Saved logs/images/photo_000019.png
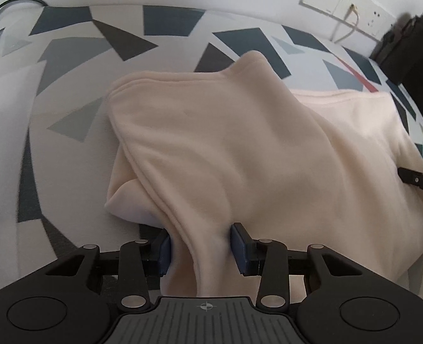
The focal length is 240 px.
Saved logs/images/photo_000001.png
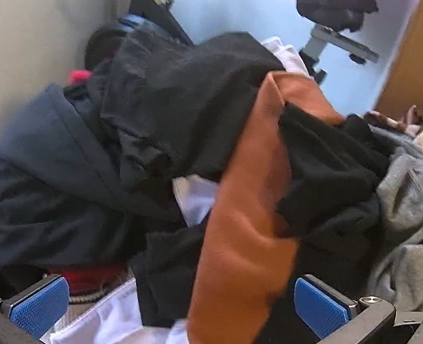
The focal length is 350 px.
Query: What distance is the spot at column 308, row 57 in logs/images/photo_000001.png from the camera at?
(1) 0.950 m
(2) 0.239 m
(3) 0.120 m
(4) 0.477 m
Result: (1) 0.950 m
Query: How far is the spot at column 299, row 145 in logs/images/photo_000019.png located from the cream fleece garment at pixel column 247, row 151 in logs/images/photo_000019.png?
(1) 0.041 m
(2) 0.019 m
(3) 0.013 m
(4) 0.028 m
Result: (1) 0.041 m
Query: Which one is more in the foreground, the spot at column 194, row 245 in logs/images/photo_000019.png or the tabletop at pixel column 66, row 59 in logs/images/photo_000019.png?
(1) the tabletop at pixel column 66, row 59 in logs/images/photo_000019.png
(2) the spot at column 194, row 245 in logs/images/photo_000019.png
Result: (2) the spot at column 194, row 245 in logs/images/photo_000019.png
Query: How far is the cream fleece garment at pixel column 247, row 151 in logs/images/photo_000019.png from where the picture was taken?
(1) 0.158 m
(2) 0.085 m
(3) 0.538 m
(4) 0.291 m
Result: (1) 0.158 m
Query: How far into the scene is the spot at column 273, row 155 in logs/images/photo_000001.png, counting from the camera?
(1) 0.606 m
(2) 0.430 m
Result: (2) 0.430 m
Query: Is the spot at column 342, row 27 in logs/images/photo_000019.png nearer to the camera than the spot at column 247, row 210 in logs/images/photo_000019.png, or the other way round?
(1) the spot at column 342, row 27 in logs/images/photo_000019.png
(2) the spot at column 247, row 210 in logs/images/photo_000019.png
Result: (2) the spot at column 247, row 210 in logs/images/photo_000019.png
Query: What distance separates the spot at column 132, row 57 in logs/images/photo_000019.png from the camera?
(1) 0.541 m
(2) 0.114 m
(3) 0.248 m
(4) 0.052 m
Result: (3) 0.248 m
